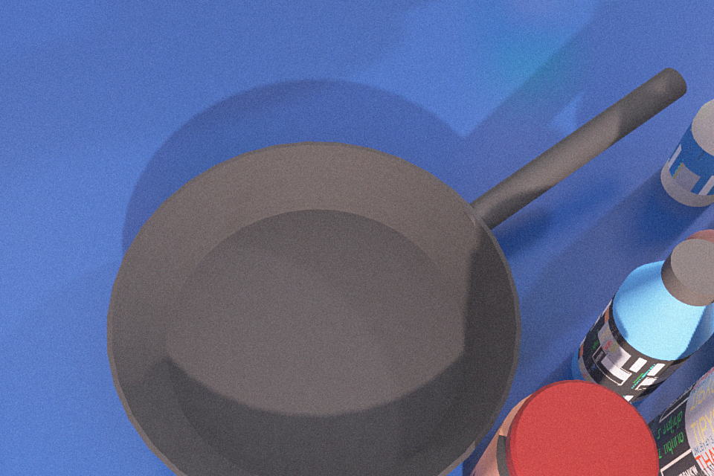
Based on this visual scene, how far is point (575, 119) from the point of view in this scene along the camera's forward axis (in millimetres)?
604

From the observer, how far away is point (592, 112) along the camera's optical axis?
0.608 metres

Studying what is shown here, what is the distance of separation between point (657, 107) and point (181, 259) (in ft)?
1.064

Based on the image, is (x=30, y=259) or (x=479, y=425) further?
(x=30, y=259)

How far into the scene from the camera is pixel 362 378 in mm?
493

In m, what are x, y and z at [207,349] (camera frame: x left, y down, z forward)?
(0.093, 0.069, 0.499)

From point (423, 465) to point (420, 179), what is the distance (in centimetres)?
18.1

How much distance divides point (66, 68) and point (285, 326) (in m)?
0.275

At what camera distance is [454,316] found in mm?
516

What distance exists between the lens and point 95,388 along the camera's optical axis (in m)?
0.489

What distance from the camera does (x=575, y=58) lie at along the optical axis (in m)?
0.635

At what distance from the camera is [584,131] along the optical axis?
522 mm

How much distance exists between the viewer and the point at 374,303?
519mm

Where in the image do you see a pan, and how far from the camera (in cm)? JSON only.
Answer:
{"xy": [331, 308], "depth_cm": 51.6}

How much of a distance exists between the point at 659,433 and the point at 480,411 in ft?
0.311

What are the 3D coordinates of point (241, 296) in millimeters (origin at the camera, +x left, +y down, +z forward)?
(74, 37, 518)

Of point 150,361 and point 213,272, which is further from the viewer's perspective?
point 213,272

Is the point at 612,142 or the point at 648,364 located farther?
the point at 612,142
